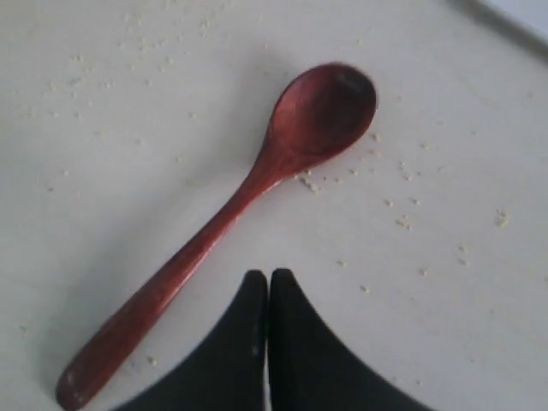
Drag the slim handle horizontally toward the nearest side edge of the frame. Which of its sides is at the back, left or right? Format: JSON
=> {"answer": "right"}
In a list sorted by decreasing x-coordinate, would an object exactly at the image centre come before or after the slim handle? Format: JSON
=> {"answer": "before"}
